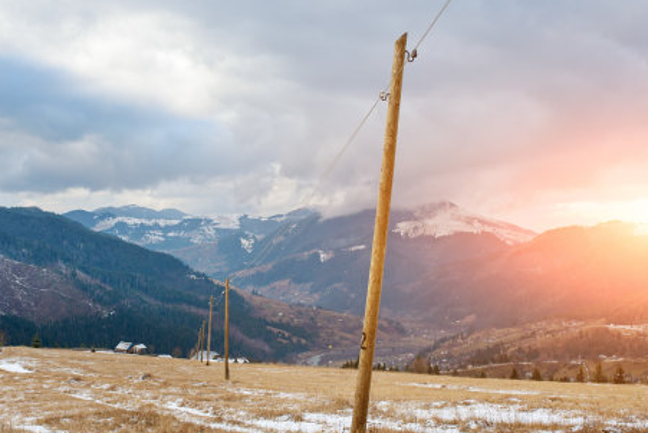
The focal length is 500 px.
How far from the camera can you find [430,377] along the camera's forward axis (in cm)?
7900

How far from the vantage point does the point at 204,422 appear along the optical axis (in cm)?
2275

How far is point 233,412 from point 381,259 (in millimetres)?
14483

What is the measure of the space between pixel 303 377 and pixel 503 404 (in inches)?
1701

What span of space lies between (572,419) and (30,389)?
114ft

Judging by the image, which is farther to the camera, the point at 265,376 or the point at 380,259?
the point at 265,376

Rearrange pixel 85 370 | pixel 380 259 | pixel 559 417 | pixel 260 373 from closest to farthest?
pixel 380 259 → pixel 559 417 → pixel 85 370 → pixel 260 373

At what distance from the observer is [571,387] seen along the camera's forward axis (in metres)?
53.2

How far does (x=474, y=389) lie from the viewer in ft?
159

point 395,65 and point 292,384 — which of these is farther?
point 292,384

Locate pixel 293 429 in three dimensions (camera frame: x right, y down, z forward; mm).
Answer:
(-1317, 9085, 21194)

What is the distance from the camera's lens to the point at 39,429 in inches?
770

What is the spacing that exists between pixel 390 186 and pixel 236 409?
56.6 feet

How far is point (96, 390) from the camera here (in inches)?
1438

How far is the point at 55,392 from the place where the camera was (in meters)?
34.1

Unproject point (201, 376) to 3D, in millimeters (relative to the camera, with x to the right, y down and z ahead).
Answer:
(-14841, 19344, 59376)

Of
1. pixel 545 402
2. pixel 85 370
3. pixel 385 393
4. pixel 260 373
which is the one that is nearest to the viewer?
pixel 545 402

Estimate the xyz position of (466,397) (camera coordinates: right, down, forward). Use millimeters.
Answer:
(8930, 11516, 32536)

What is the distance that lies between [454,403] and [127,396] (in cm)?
2095

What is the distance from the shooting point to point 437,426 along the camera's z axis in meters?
21.2

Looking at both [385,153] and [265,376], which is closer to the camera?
[385,153]

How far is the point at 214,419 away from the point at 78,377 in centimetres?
2963

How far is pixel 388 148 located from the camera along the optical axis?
15.9 m
